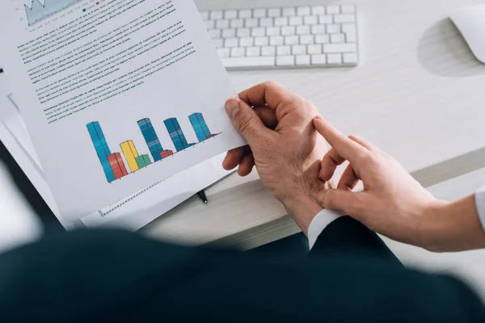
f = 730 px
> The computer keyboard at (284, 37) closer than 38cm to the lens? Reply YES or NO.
NO
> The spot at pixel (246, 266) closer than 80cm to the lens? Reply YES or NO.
YES
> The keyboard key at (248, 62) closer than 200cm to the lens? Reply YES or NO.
YES
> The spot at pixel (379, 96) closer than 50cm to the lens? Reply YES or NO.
NO
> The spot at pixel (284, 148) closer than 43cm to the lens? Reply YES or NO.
NO
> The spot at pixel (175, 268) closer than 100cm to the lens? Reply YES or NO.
YES
